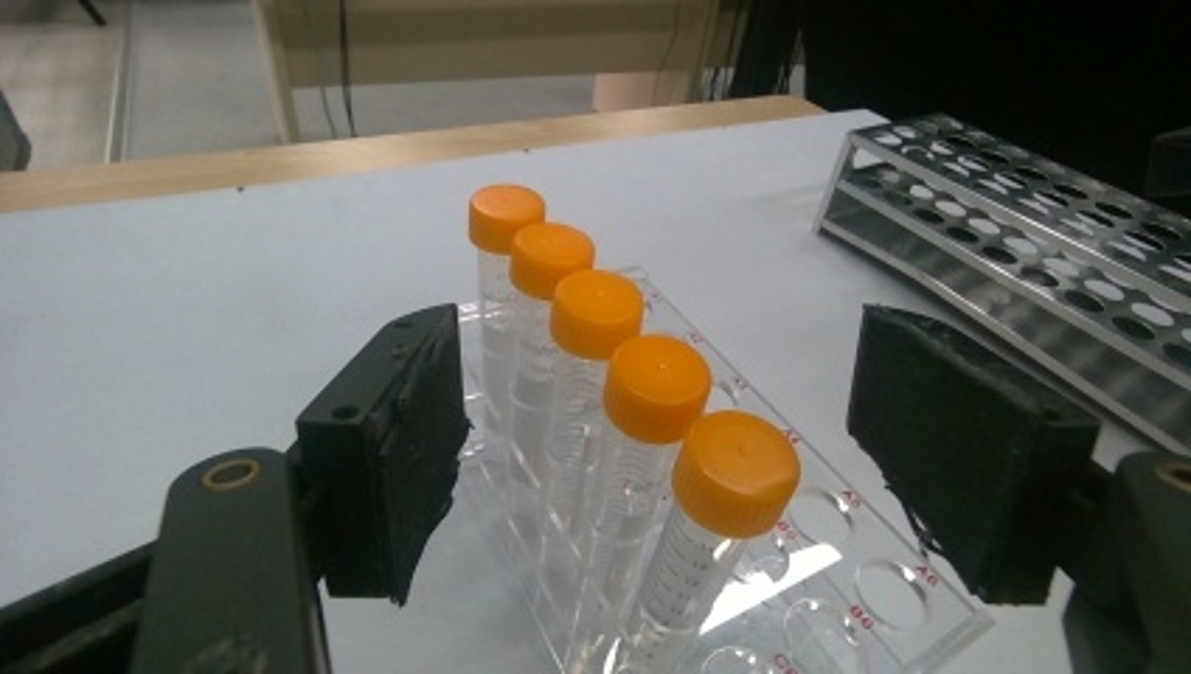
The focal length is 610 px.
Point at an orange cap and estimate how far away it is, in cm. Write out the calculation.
Location: (737, 470)
Opposite edges: (708, 528), (762, 420)
Apparent size = √((762 − 708)² + (528 − 420)²) = 121 px
Physical size ≈ 2.2 cm
Distance = focal length × physical size / apparent size = 610 × 2.2 / 121 = 11.1 cm
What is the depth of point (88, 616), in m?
0.06
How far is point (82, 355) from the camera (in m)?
0.26
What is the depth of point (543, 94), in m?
2.48
